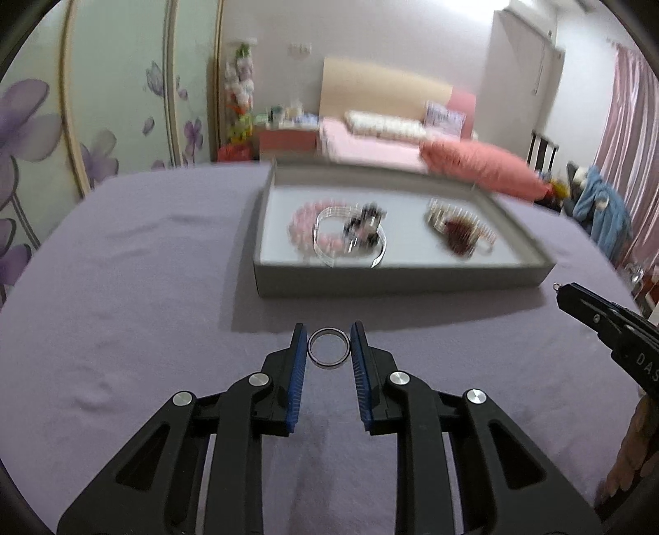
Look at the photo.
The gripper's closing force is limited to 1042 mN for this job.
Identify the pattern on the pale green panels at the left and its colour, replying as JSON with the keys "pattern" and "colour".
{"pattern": "floral", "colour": "purple"}
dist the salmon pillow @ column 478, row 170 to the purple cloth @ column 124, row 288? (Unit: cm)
136 centimetres.
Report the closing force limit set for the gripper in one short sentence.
The closing force limit is 1042 mN.
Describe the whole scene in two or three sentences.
A black gripper holds a thin silver ring above a table covered with a pale purple cloth. Behind it sits a shallow grey tray with a white interior holding some bracelets and other jewellery. In the background is a bedroom with a bed, pillows, a striped curtain and panels decorated with purple flowers.
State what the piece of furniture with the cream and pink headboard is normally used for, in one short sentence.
It is a bed, used for sleeping or resting.
